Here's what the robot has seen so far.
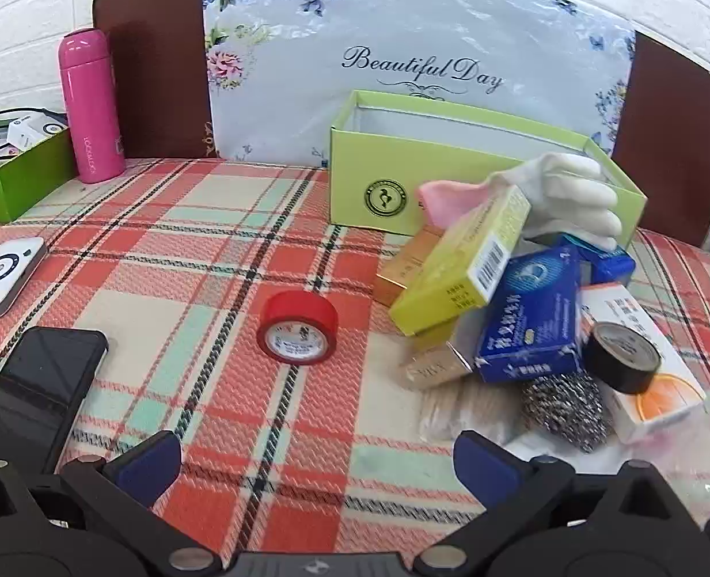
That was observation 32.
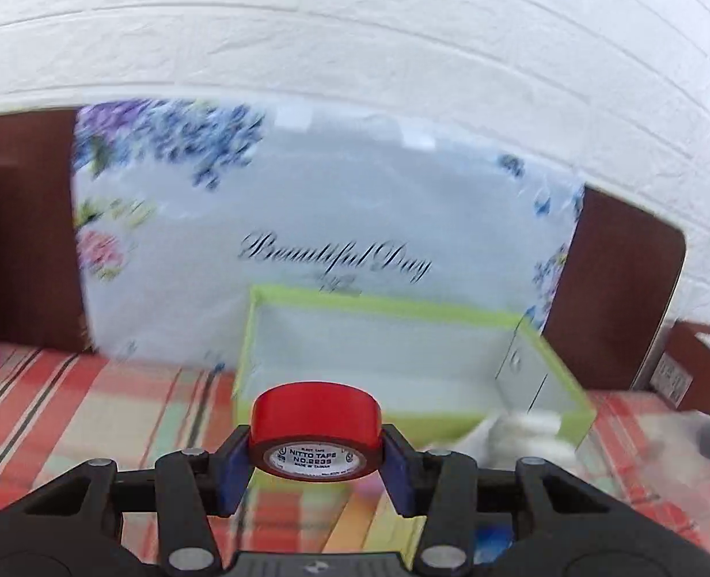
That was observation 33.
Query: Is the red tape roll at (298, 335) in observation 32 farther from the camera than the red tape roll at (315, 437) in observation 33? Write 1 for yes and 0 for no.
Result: 1
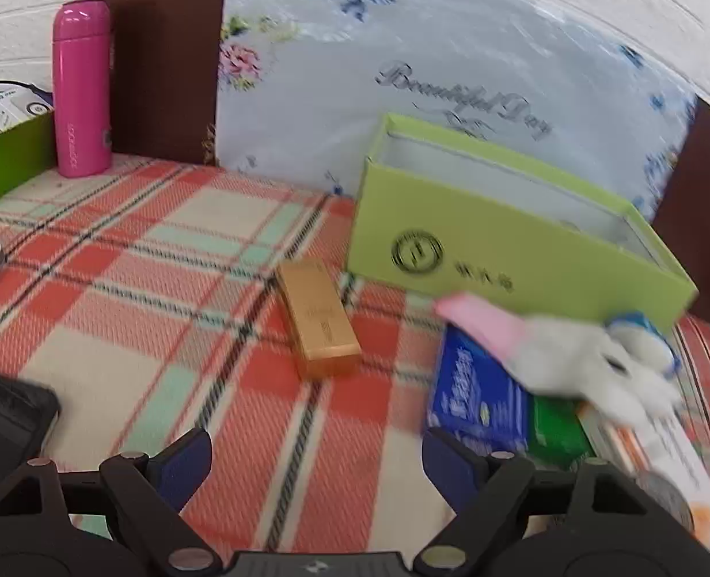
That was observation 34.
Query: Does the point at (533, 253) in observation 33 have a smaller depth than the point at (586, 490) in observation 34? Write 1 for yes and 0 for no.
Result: 0
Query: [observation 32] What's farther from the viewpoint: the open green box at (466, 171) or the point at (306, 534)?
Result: The open green box at (466, 171).
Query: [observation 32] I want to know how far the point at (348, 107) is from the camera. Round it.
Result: Roughly 0.37 m.
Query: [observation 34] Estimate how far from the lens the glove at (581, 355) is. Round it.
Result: Roughly 0.23 m.
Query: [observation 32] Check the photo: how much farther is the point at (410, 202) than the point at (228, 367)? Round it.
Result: Roughly 0.10 m.
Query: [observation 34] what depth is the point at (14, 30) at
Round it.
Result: Roughly 0.35 m.
